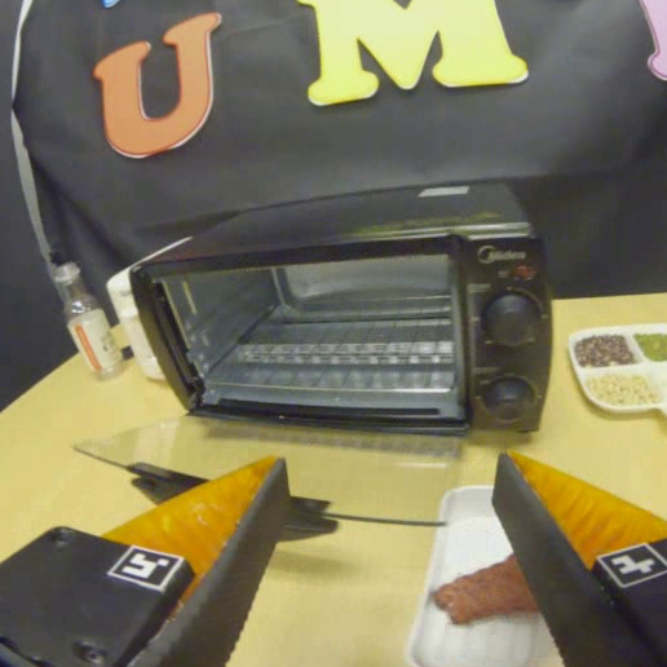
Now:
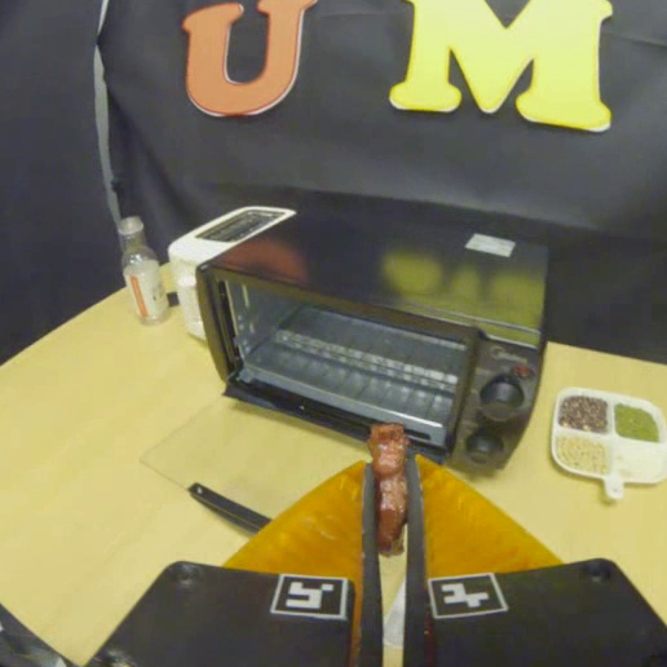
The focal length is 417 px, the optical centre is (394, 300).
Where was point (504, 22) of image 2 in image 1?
[402, 4]
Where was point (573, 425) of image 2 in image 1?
[598, 365]
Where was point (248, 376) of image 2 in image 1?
[214, 398]
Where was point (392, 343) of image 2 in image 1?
[368, 329]
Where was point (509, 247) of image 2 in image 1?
[465, 189]
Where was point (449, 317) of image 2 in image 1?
[420, 234]
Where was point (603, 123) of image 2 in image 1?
[520, 73]
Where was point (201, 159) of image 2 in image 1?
[132, 205]
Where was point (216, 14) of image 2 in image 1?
[125, 56]
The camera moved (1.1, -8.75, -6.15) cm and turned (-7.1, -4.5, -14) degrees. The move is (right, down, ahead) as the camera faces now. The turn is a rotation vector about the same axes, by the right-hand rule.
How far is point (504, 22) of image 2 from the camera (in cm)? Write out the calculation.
In image 1: (402, 4)
Lens distortion: too large to triangulate
Depth ≈ 49.6 cm
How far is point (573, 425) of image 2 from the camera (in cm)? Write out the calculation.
In image 1: (598, 365)
Lens distortion: too large to triangulate
Depth ≈ 43.8 cm
